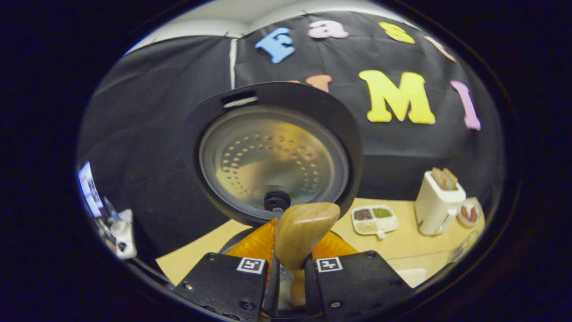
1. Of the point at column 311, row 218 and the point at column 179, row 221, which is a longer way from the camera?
the point at column 179, row 221
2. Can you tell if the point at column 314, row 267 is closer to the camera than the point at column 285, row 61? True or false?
true
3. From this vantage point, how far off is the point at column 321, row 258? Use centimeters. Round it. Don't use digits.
seven centimetres
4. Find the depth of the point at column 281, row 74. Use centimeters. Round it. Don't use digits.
sixty-seven centimetres
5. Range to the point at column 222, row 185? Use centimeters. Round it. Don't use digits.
eighteen centimetres
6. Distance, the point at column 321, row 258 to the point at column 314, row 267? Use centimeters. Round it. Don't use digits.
one centimetre
